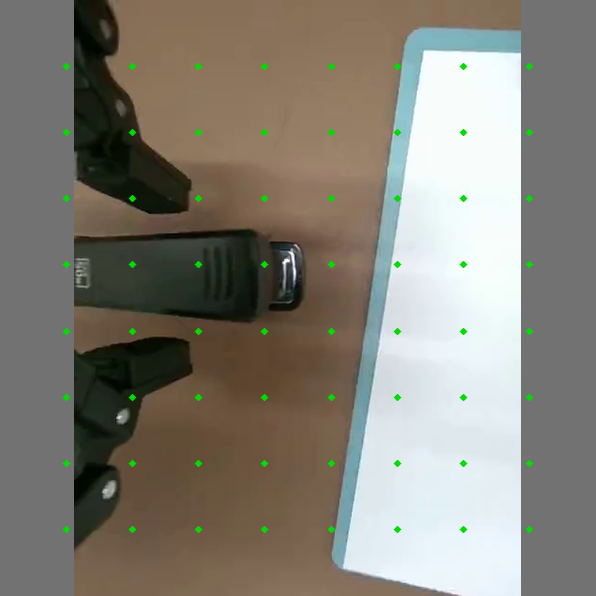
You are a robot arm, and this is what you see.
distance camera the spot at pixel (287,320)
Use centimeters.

about 21.1cm

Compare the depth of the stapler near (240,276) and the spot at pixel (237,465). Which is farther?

the spot at pixel (237,465)

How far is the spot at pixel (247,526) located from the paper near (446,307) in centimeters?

about 18.0cm

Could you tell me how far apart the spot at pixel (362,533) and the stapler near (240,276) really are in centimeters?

about 18.0cm

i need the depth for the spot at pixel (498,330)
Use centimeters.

about 19.4cm

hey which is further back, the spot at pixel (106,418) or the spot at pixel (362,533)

the spot at pixel (362,533)

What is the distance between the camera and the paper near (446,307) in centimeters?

about 19.7cm

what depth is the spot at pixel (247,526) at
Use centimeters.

about 22.4cm

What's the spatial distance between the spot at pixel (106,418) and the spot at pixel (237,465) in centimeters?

about 15.3cm

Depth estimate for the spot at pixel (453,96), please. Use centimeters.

about 18.7cm

